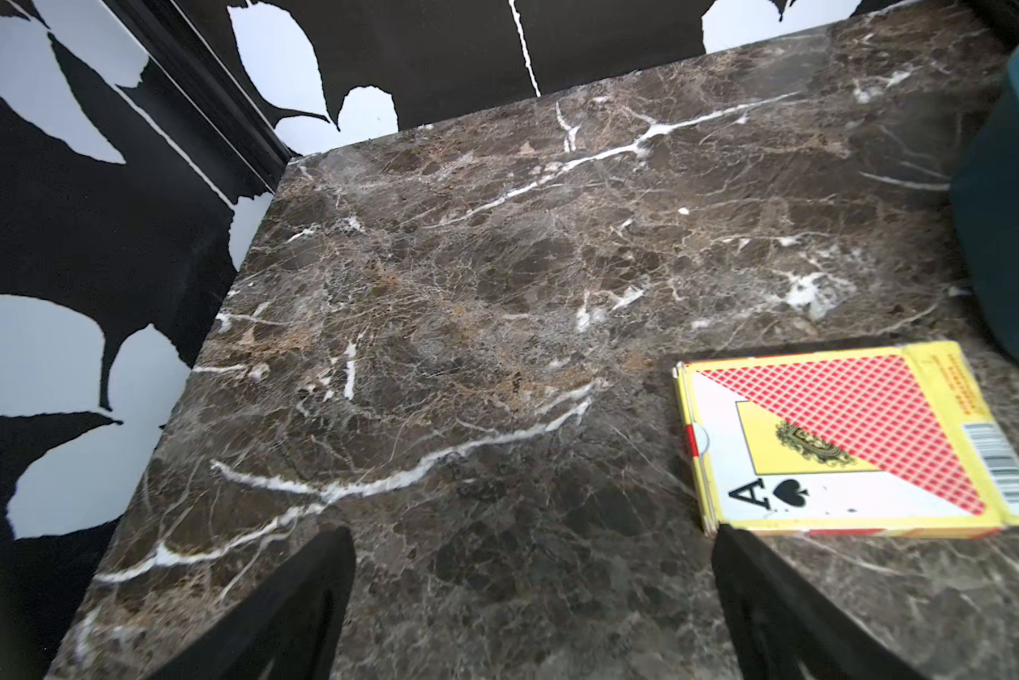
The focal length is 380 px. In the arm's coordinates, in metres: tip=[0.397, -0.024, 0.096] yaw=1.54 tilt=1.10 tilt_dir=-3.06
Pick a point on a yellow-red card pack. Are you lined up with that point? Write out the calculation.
Yellow-red card pack: pixel (851, 440)
Spot straight below the gripper: (574, 575)
Error right in the picture ≈ 0.111 m
Error up in the picture ≈ 0.037 m
Picture right, in the arm's axes = (cos(yaw), sin(yaw)) = (cos(1.54), sin(1.54)) = (0.031, 1.000)
Picture up, in the arm's axes = (-sin(yaw), cos(yaw)) = (-1.000, 0.031)
Move = error right * picture right + error up * picture up = 0.111 * (0.031, 1.000) + 0.037 * (-1.000, 0.031) = (-0.034, 0.112) m
Goal = tip + move = (0.397, -0.024) + (-0.034, 0.112) = (0.363, 0.088) m
Length of the move = sqrt((-0.034)^2 + 0.112^2) = 0.117 m
Lined up (within 0.02 m)? 0.117 >= 0.02, so no
